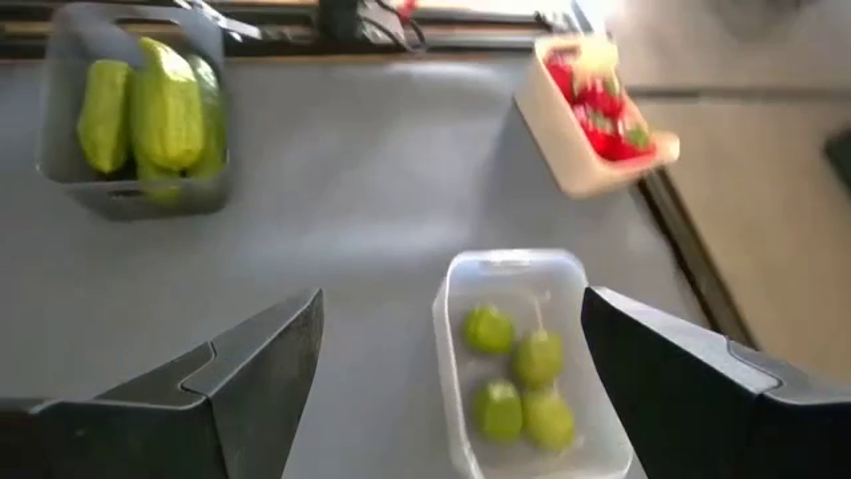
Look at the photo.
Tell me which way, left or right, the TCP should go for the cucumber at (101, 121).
left
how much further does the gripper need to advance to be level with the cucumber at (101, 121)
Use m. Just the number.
0.308
